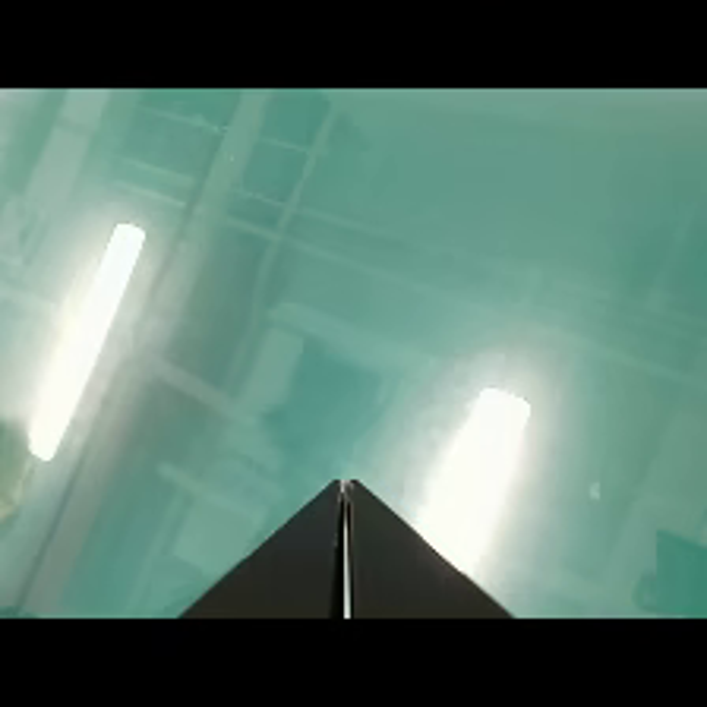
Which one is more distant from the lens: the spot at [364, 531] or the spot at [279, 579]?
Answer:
spot at [364, 531]
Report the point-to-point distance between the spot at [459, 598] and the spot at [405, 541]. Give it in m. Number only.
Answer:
0.023
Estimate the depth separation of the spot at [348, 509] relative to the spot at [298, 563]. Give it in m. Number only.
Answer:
0.027
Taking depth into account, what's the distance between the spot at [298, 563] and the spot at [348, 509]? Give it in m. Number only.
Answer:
0.029
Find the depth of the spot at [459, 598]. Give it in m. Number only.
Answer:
0.111
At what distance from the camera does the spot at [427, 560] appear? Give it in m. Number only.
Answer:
0.125
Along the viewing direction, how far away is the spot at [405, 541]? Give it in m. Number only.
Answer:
0.134
